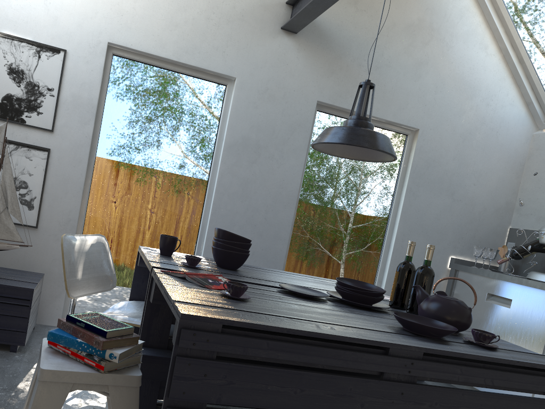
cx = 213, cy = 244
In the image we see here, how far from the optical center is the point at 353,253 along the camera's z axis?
161 inches

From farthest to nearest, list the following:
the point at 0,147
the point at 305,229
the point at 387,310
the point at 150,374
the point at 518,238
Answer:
the point at 518,238
the point at 305,229
the point at 0,147
the point at 387,310
the point at 150,374

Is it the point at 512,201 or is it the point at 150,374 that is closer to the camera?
the point at 150,374

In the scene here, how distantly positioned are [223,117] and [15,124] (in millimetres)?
1531

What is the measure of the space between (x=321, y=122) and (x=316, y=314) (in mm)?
2549

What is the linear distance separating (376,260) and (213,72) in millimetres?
2124

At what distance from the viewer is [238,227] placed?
374 cm

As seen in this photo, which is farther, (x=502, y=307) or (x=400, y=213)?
(x=400, y=213)

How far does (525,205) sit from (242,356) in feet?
13.2

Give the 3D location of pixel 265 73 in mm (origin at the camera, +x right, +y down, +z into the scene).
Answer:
(408, -1337, 3643)

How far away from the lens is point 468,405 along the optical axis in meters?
1.57

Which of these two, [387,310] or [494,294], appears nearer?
[387,310]

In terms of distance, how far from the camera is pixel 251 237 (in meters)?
3.78

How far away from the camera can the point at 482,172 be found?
4.21 meters

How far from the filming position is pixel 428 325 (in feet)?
6.04

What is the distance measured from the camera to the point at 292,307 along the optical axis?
1791 mm

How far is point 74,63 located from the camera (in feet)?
10.9

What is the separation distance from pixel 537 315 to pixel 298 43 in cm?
269

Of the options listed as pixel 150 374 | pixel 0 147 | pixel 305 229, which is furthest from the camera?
pixel 305 229

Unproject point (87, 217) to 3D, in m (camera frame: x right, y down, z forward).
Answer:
(-0.97, -0.20, 3.55)

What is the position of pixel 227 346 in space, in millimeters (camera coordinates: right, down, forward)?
(33, 295, 1345)

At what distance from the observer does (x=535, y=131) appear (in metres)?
4.29

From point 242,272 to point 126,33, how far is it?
204 cm
